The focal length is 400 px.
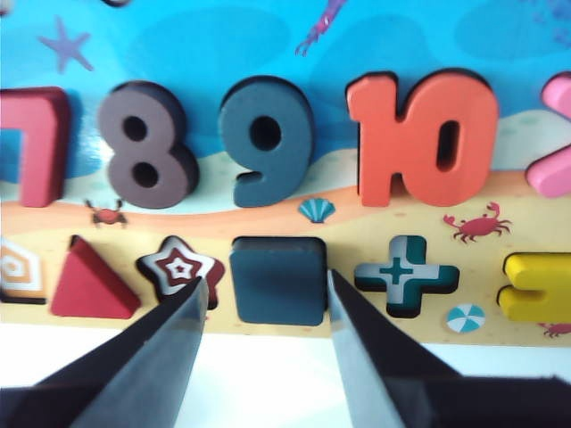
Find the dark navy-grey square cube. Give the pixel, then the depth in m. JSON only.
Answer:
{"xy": [277, 279], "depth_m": 0.142}

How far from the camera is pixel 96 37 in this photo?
0.391ft

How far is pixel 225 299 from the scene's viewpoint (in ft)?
0.53

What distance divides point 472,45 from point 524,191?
4.8cm

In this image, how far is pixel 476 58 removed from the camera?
111mm

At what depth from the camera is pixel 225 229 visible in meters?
0.14

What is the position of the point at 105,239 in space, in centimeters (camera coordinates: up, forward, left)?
(-1.0, 15.5, 7.0)

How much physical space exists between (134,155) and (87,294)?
67 millimetres

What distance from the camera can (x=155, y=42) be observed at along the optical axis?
11.8cm

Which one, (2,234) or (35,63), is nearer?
(35,63)

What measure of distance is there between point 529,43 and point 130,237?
142 millimetres

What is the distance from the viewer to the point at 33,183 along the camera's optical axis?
137mm

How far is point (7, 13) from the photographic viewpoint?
0.391 feet

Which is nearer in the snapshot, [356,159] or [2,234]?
[356,159]

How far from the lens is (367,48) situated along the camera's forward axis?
0.368ft

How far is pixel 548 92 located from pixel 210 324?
14.2 cm

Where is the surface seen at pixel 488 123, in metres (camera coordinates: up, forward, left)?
(0.024, 0.112, -0.054)
